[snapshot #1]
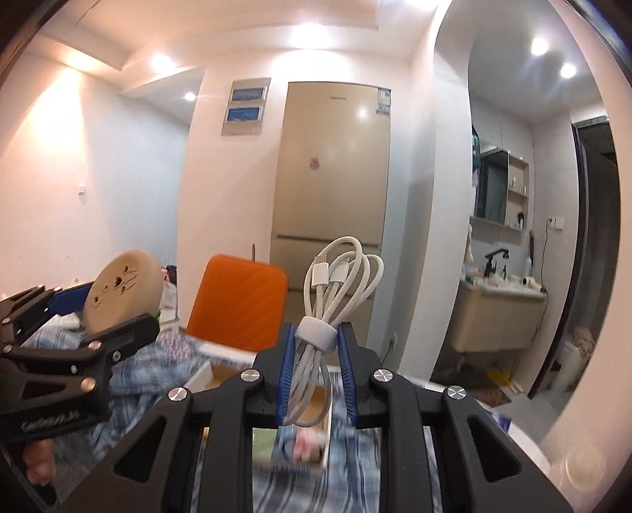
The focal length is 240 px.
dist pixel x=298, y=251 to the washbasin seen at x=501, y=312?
Around 1.252 metres.

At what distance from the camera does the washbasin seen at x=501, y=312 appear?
Around 1.131 metres.

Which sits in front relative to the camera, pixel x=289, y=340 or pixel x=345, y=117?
Pixel x=289, y=340.

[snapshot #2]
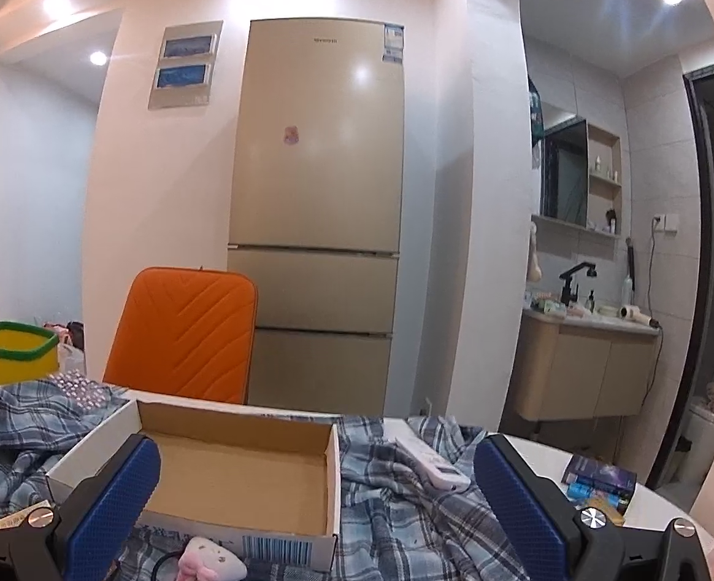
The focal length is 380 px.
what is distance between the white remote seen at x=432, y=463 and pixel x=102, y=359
Around 1.849 metres.

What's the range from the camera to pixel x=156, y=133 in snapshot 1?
Around 2.337 metres.

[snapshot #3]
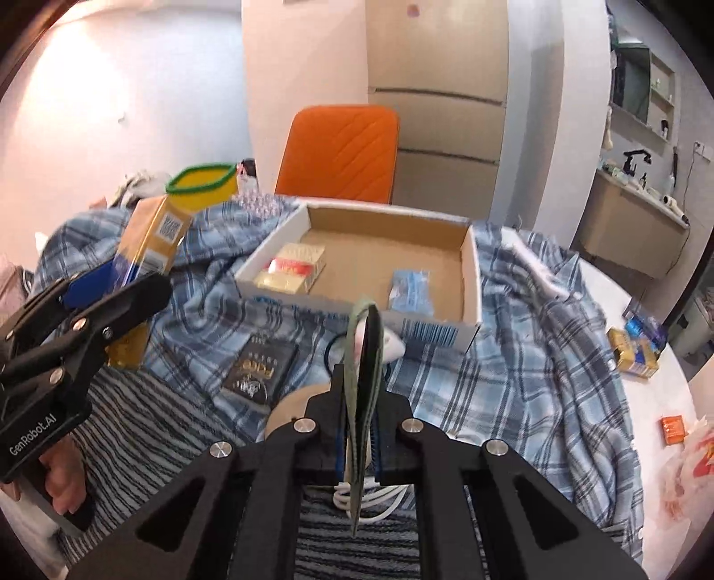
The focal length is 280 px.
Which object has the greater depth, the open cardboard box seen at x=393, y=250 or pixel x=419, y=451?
The open cardboard box seen at x=393, y=250.

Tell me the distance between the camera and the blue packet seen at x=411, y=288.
Around 0.259 metres.

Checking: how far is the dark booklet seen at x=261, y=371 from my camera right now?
Around 0.205 metres.

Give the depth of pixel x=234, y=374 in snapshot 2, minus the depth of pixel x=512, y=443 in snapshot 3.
0.469 metres.

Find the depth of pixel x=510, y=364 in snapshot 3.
Around 0.222 metres.

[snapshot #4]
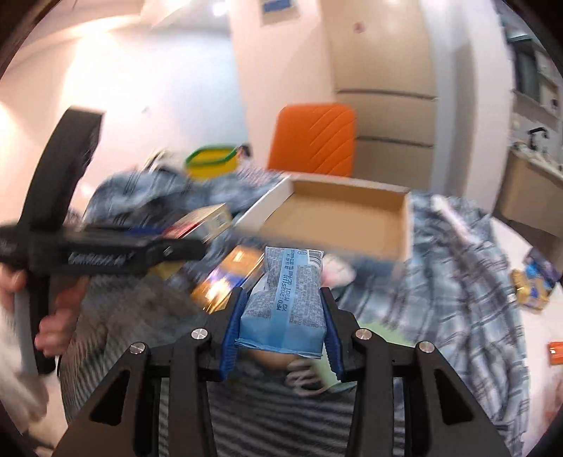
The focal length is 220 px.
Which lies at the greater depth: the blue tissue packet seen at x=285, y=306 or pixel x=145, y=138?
Pixel x=145, y=138.

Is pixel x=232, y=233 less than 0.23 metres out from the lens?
No.

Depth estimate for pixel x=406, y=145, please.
Around 0.856 metres.

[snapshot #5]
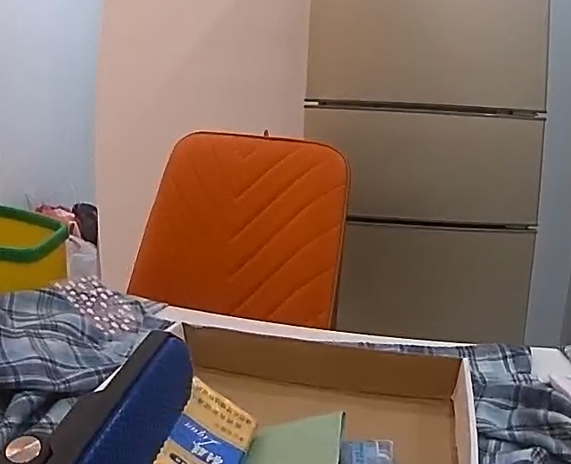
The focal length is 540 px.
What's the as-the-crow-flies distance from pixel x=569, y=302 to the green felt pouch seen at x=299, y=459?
Around 1.489 metres.

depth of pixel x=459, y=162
Around 1.059 metres.

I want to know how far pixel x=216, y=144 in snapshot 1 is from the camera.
Around 1.528 metres.

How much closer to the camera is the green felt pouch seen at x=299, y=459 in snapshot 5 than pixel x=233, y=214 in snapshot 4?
0.096 metres.

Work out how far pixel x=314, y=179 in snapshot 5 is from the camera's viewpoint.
Around 0.710 metres.

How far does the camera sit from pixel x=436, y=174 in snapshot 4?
Around 1.254 metres.

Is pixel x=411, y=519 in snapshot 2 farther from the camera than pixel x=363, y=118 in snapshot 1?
No.

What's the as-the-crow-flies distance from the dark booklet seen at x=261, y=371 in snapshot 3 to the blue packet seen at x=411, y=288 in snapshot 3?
Around 0.154 metres.

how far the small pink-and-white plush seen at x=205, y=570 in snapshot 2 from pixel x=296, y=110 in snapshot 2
Around 1.156 metres.

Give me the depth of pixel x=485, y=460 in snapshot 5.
Around 0.316 metres.

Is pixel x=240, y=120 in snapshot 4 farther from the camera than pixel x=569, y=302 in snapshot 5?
Yes.

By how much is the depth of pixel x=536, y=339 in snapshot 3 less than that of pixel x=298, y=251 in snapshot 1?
0.872 metres.

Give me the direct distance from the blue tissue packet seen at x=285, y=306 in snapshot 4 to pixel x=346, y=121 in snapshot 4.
Around 0.635 metres.

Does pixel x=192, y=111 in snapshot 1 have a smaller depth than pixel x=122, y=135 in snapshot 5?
No.

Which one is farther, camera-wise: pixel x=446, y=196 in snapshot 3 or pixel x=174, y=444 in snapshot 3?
Pixel x=446, y=196 in snapshot 3.

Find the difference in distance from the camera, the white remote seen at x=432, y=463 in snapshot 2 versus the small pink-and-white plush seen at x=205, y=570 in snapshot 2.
Around 0.171 metres.

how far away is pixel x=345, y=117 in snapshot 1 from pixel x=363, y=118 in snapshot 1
Around 0.086 metres.

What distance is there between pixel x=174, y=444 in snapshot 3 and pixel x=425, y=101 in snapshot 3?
Around 1.098 metres.

